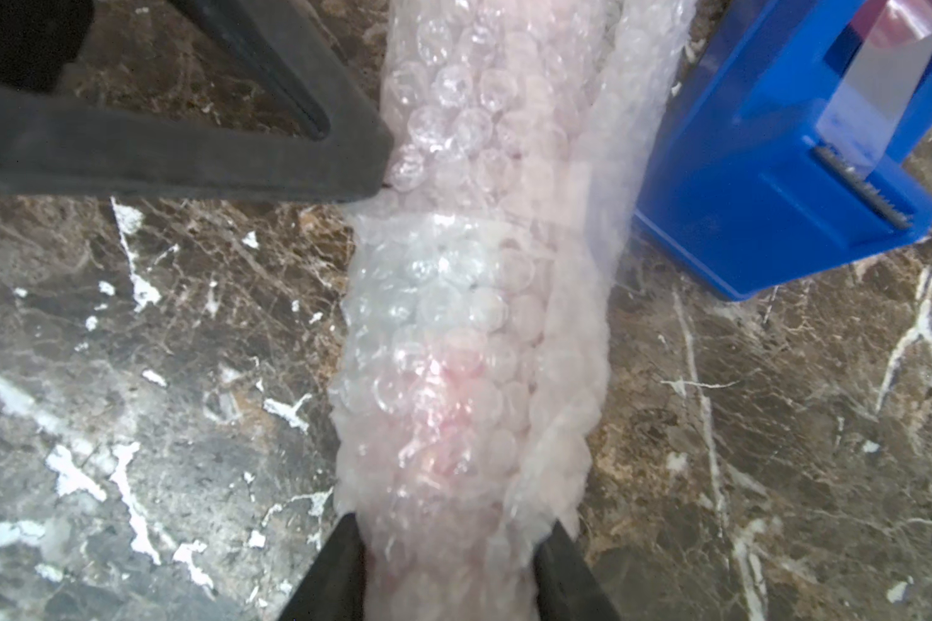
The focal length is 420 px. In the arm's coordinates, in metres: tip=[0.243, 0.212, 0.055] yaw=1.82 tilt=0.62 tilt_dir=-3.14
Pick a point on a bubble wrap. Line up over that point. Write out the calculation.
Bubble wrap: at (527, 76)
Going straight down, the gripper lands at: (450, 534)
Offset right in the image: about 0.015 m
Offset up in the image: about 0.096 m
Image right, in the arm's axes = (cos(yaw), sin(yaw)) = (cos(1.82), sin(1.82)) = (-0.247, 0.969)
Image up, in the arm's axes = (-sin(yaw), cos(yaw)) = (-0.969, -0.247)
Move = offset right * image right + offset up * image up = 0.015 * (-0.247, 0.969) + 0.096 * (-0.969, -0.247) = (-0.097, -0.009) m
Target = tip + move = (0.243, 0.212) + (-0.097, -0.009) = (0.146, 0.203) m
Length of the move = sqrt((-0.097)^2 + (-0.009)^2) = 0.097 m
Already lined up (within 0.02 m)? 0.097 >= 0.02, so no
